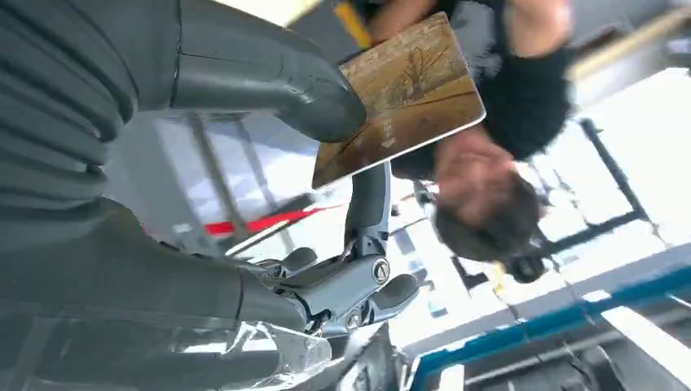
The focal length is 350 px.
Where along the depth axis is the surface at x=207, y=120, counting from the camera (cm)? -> 225 centimeters
